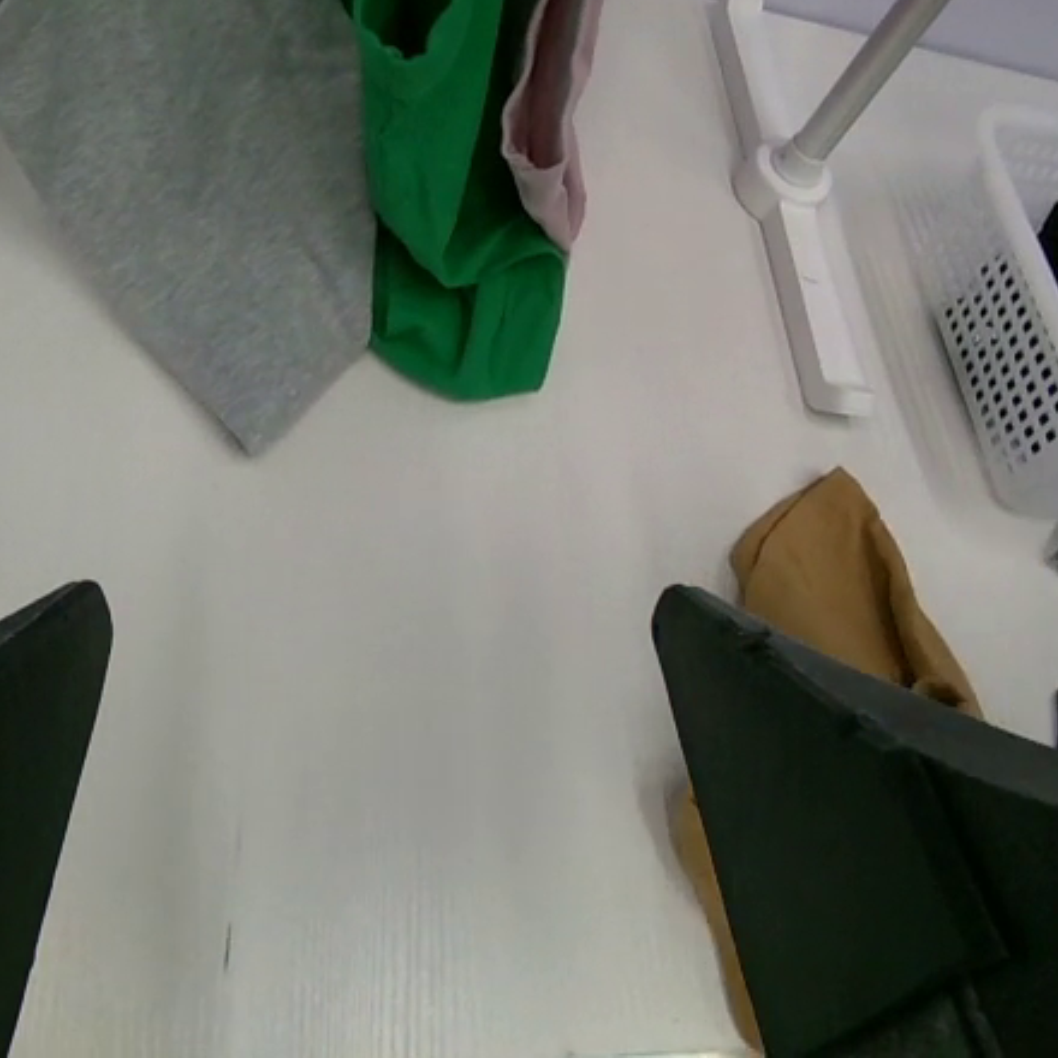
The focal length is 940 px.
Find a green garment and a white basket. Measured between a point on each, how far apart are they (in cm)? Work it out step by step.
Green garment: pixel (465, 270), depth ≈ 46.2 cm
White basket: pixel (1054, 438), depth ≈ 49.7 cm
Difference in the image plane ≈ 32.9 cm
Depth difference = 49.7 − 46.2 = 3.5 cm
Straight-line distance = √(difference in the image plane² + depth difference²) = √(32.9² + 3.5²) = 33.1 cm
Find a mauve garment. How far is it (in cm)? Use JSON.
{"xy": [539, 155], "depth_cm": 39.6}
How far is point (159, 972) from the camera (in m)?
0.35
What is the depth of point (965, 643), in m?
0.50
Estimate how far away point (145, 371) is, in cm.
45.7
